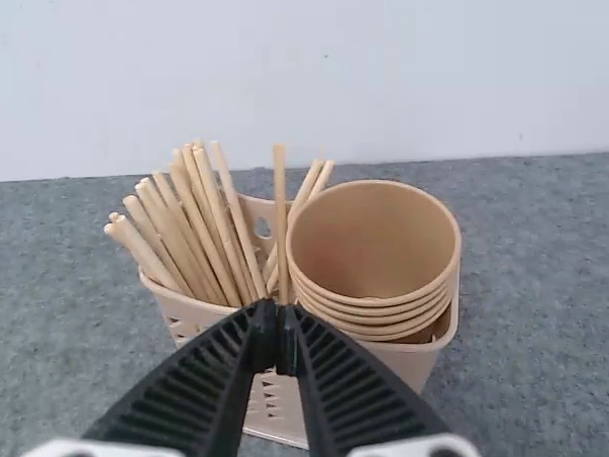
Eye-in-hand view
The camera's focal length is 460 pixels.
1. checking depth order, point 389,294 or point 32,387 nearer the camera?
Point 389,294
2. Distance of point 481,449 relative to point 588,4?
~36.1 centimeters
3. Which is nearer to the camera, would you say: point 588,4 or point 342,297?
Point 342,297
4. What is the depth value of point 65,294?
~38.8 centimeters
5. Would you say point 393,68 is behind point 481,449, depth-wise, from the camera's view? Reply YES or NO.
YES
